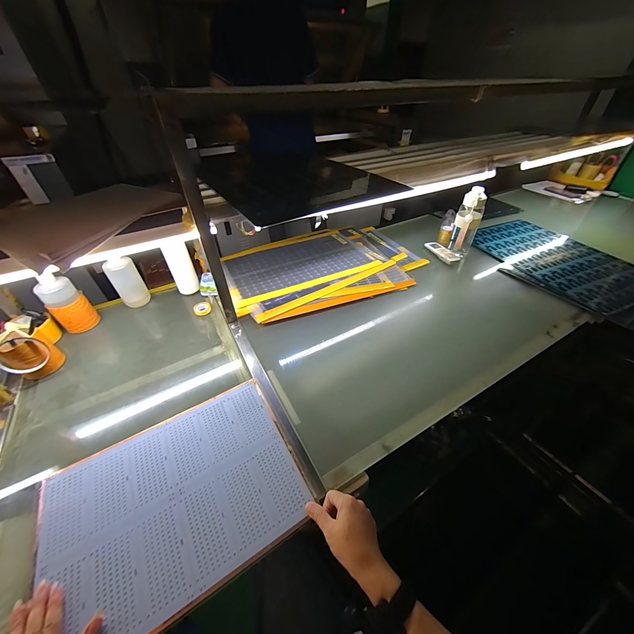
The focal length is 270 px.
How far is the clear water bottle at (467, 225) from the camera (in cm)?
97.6
